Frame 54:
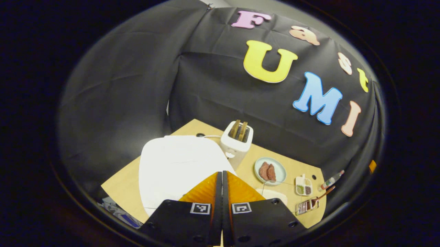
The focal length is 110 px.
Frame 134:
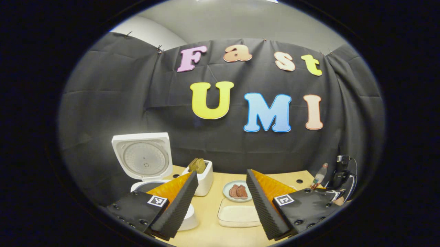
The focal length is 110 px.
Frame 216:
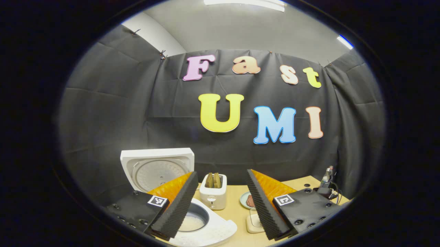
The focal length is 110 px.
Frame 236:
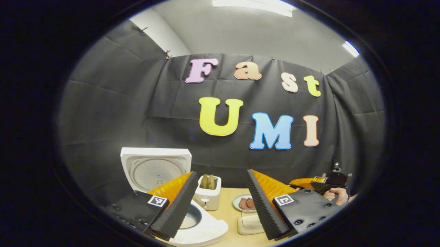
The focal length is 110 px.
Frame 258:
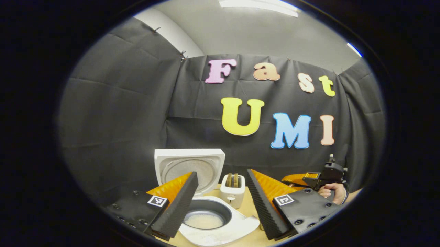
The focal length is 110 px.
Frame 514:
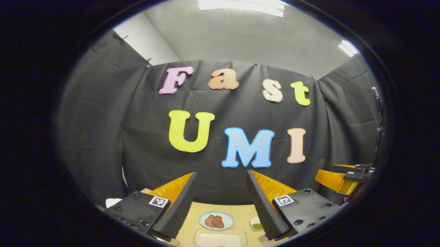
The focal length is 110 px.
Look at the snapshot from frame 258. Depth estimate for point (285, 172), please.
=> Somewhere near 74.1 cm.
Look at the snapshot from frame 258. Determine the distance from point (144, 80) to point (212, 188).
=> Around 95.8 cm.
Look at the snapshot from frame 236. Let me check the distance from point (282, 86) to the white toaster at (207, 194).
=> Somewhere around 106.4 cm.
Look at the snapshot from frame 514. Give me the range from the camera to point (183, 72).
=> Depth: 88.5 cm.
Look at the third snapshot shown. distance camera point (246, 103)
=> I'd estimate 81.3 cm.
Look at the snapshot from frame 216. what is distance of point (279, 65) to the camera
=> 77.5 cm.
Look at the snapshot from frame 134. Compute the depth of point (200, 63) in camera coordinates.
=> Around 83.2 cm.
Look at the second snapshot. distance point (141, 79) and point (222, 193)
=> 132.5 cm or so.
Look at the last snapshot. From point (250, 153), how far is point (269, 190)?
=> 67.1 cm
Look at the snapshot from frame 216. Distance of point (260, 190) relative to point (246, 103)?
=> About 78.8 cm, straight-line.
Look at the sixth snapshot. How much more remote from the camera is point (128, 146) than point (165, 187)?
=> By about 61.9 cm.
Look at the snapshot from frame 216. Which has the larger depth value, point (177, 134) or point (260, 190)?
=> My answer is point (177, 134).
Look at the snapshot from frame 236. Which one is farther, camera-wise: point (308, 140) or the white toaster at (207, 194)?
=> The more distant is point (308, 140).
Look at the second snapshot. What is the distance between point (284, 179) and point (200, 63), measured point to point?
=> They're about 129.5 cm apart.
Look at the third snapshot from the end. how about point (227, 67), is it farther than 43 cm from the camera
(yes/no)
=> Yes
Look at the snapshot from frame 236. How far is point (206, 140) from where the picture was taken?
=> 84.3 cm or so.
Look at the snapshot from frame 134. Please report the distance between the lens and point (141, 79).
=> Around 80.6 cm.
